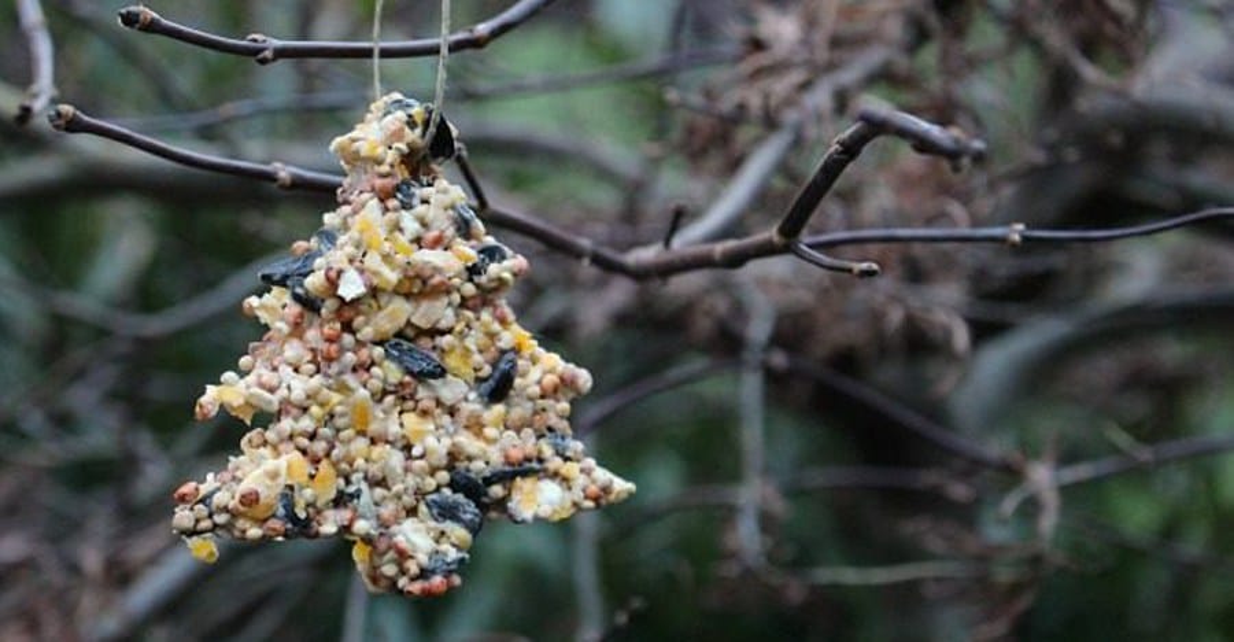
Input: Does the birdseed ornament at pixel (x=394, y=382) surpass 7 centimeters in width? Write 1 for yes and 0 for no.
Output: 1
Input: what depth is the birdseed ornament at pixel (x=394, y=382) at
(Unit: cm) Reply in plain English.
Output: From the lens, the birdseed ornament at pixel (x=394, y=382) is about 43.0 centimeters away.
